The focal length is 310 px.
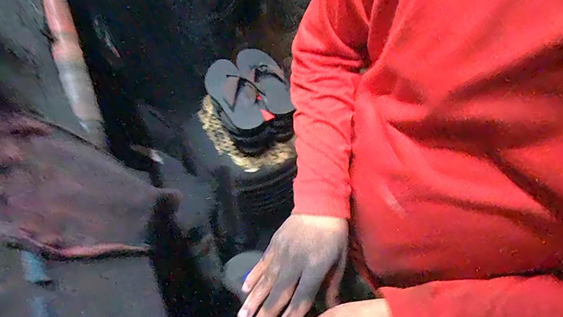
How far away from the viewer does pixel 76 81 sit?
0.42 m

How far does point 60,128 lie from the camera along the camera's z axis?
323 millimetres

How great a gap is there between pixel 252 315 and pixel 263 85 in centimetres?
49.2

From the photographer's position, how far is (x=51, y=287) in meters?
0.21

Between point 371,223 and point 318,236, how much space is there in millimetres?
73

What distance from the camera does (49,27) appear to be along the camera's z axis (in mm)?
433

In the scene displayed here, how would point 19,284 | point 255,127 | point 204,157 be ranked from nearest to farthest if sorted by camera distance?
point 19,284, point 255,127, point 204,157

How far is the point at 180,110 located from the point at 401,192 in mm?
613

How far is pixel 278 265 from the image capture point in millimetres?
337

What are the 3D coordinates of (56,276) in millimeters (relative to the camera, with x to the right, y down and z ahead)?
(-168, 87, 224)

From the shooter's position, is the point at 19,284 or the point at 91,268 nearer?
the point at 19,284

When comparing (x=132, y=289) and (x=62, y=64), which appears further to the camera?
(x=62, y=64)

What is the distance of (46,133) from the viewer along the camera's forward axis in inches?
11.71

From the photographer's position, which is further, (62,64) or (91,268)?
(62,64)

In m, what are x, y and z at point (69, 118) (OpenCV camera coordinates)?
(-0.258, -0.048, 0.371)

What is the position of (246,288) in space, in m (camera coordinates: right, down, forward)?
(-0.043, 0.156, 0.365)

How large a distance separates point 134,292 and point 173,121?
54.2 centimetres

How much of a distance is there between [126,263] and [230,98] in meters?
0.44

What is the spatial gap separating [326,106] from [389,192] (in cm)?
12.8

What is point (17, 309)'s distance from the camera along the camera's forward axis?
18.9 centimetres

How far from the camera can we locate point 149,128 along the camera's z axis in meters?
0.74

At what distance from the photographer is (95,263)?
10.24 inches

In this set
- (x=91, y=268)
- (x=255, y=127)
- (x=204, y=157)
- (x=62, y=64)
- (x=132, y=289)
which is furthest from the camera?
(x=204, y=157)
